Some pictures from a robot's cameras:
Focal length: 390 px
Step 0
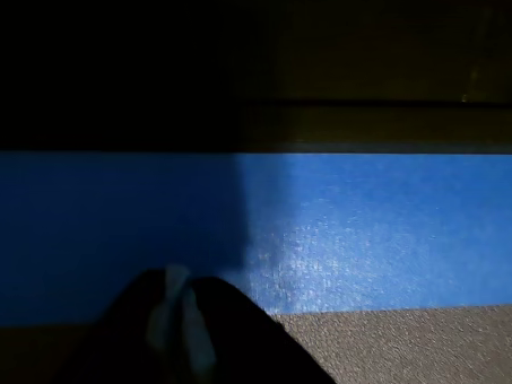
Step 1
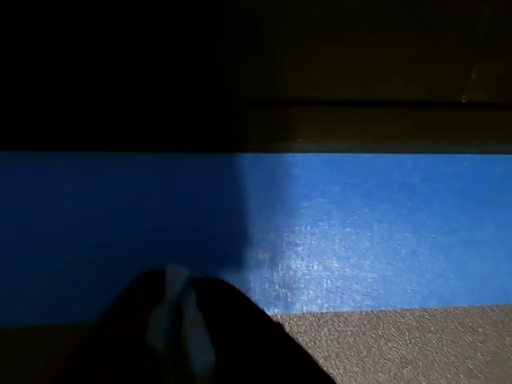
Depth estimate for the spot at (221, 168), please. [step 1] 0.119 m.
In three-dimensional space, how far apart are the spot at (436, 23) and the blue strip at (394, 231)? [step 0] 0.065 m.
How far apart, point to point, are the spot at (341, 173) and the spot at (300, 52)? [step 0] 0.039 m.
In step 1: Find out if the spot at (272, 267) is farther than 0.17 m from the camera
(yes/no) No.
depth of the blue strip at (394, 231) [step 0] 0.128 m.
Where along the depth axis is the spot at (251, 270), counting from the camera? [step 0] 0.121 m.
